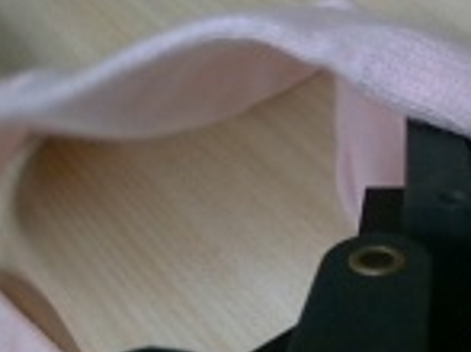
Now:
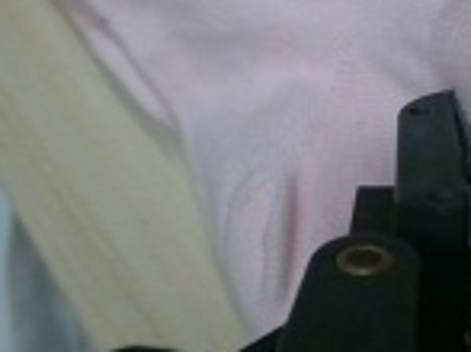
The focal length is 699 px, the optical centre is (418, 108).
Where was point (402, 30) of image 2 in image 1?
out of view
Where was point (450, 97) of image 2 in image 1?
moved
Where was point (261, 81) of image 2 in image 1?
out of view
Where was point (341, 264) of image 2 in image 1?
on the gripper
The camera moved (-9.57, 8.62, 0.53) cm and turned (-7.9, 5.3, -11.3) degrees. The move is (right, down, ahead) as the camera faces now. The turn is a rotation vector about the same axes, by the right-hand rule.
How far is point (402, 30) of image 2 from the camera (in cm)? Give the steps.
In image 1: out of view, so can't triangulate
Depth by eye ≈ 10.3 cm
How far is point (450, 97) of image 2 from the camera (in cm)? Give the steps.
In image 1: it moved, so can't triangulate
Depth by eye ≈ 9.4 cm
